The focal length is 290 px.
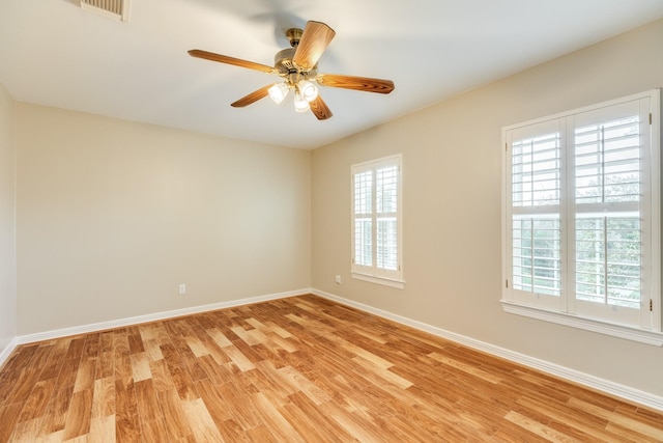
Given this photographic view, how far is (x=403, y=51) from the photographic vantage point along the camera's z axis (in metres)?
2.27

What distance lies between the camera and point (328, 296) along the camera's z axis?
4.89 meters

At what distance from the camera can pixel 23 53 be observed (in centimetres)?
224

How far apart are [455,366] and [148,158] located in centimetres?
426

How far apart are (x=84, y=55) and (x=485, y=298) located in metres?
4.01

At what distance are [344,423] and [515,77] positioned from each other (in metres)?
3.10

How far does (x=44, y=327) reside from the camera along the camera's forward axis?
10.6 feet

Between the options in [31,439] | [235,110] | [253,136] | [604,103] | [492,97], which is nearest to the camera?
[31,439]

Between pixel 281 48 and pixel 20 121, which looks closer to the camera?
pixel 281 48

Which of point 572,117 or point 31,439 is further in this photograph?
point 572,117

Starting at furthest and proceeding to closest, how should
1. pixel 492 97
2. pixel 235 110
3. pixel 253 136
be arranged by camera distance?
1. pixel 253 136
2. pixel 235 110
3. pixel 492 97

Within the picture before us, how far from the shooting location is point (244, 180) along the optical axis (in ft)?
15.2

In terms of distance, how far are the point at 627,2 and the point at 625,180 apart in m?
1.10

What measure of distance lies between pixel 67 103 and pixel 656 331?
5518mm

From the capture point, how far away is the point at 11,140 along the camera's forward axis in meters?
3.01

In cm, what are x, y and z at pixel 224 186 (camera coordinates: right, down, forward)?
(-162, -53, 443)

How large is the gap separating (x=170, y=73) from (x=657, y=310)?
404cm

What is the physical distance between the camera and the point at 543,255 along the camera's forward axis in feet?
7.97

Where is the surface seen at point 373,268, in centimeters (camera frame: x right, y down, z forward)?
(58, 65, 406)

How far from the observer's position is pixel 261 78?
2.64 meters

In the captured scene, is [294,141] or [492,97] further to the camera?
[294,141]

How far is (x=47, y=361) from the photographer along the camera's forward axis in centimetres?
272

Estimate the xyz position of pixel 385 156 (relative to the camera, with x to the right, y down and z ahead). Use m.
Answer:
(0.72, -0.86, 3.87)
